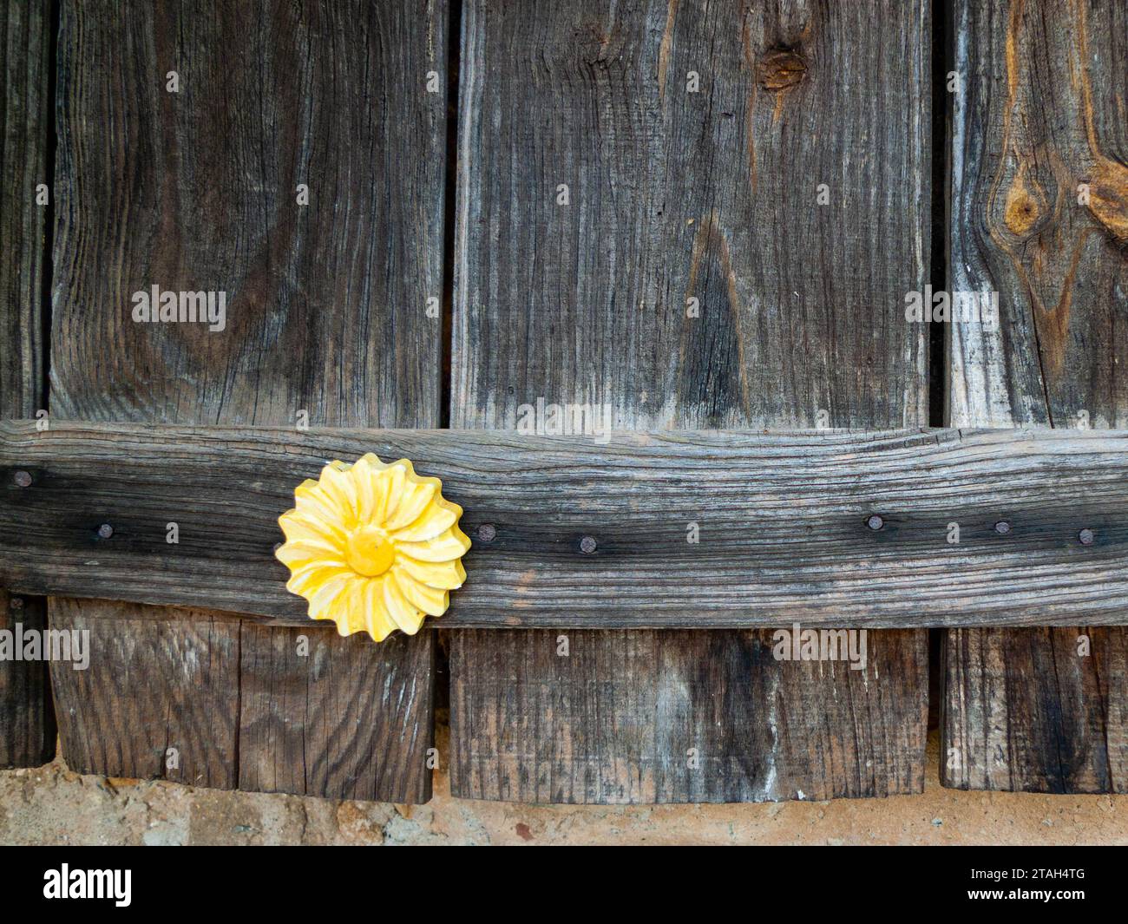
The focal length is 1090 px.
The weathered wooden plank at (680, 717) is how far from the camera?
Somewhere near 15.5 inches.
